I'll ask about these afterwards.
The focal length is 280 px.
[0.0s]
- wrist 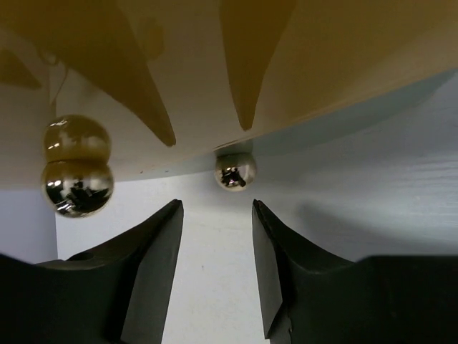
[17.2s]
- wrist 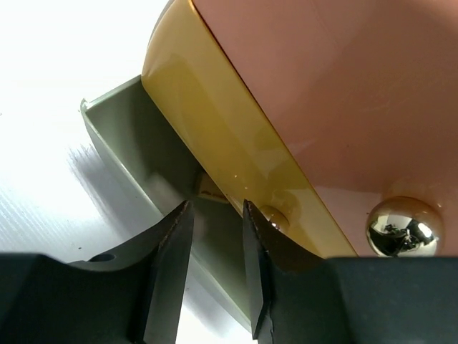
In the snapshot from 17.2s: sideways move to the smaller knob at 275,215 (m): right by 0.030
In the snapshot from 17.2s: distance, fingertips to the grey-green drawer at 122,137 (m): 0.070
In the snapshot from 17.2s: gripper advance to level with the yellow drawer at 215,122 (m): 0.024
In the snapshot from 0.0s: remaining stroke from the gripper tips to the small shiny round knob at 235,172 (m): 0.013
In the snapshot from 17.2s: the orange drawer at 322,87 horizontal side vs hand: right
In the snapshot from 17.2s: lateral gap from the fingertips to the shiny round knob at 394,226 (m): right by 0.063
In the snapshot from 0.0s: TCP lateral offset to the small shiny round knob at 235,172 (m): right by 0.009
